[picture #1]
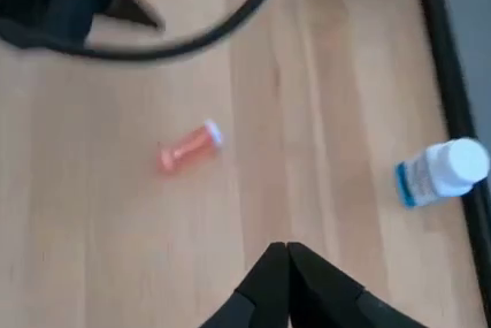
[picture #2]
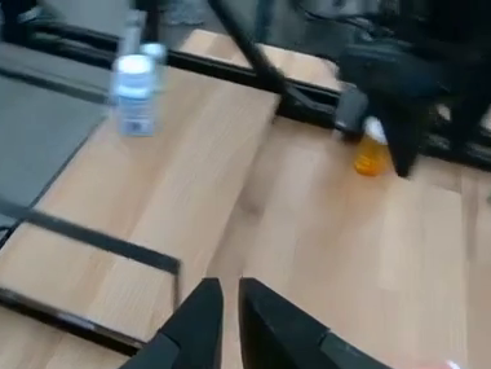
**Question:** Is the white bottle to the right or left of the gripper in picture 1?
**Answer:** right

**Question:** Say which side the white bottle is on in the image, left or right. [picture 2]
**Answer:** left

